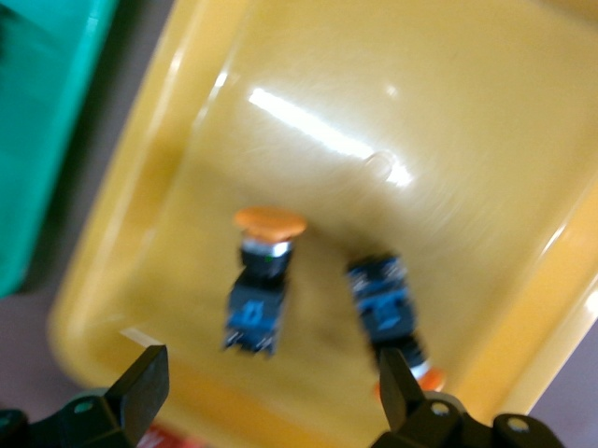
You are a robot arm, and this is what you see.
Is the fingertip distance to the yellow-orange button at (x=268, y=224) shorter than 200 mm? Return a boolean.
True
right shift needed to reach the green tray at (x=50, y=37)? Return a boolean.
False
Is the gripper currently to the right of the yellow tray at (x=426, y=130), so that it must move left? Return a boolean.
False
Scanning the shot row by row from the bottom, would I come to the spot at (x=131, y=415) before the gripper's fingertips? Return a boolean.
True.
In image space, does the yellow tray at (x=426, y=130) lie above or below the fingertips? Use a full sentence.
The yellow tray at (x=426, y=130) appears above the fingertips in the picture.
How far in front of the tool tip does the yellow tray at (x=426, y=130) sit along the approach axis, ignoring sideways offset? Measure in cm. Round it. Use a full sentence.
The along-axis distance from the fingertips to the yellow tray at (x=426, y=130) works out to 5 cm.
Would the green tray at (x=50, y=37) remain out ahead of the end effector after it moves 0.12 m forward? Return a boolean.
False
